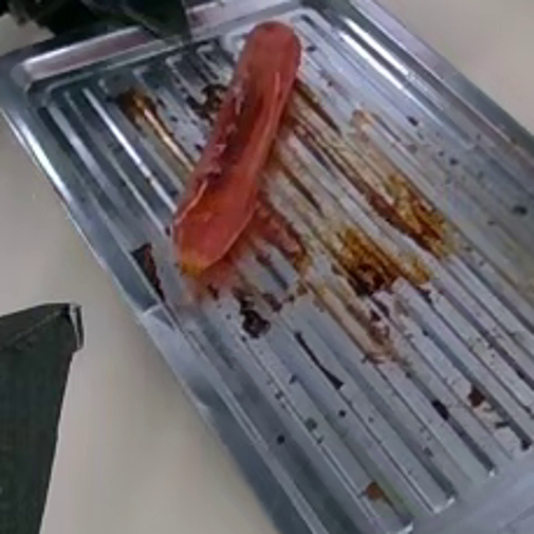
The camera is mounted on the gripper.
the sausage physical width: 2.0 cm
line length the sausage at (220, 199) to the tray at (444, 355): 8.2 cm
